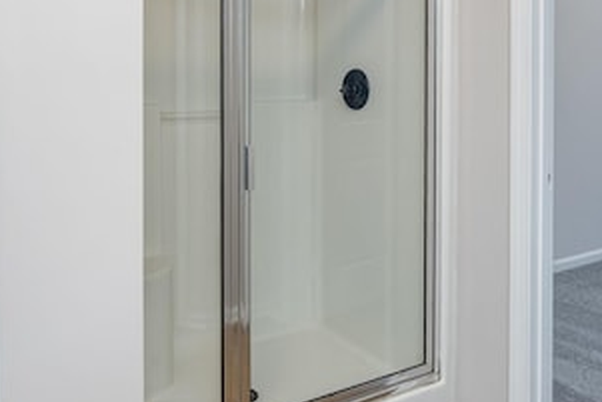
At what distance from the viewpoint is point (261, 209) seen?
6.95 feet

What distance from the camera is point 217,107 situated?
1.82 metres

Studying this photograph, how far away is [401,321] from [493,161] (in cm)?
74

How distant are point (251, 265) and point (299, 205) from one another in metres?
0.45

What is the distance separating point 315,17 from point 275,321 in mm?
1194

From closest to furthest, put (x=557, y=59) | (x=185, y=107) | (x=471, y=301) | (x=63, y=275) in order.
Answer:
(x=63, y=275) < (x=185, y=107) < (x=471, y=301) < (x=557, y=59)

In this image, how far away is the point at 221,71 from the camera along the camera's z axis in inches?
70.8

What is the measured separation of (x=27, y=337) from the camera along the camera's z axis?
1269 millimetres

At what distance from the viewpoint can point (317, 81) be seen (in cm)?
237

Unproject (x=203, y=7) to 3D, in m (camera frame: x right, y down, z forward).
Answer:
(-0.30, -0.60, 1.78)

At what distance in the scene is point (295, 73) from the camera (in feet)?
7.49

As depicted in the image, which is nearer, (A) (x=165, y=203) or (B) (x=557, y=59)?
(A) (x=165, y=203)

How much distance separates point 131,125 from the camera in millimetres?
1333

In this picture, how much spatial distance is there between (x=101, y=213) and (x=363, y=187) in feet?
4.40

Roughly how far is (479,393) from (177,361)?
3.60ft

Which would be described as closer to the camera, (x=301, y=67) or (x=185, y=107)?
(x=185, y=107)

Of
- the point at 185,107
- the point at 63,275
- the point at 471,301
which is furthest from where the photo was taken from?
the point at 471,301

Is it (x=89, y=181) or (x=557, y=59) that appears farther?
(x=557, y=59)

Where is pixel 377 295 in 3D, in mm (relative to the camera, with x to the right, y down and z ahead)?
(307, 375, 2469)

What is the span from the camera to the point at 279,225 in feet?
7.41

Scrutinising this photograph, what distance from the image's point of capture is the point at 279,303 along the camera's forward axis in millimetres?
2268

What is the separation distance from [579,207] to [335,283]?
264cm

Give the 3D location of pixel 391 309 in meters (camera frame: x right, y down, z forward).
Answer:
(0.36, 0.42, 2.43)
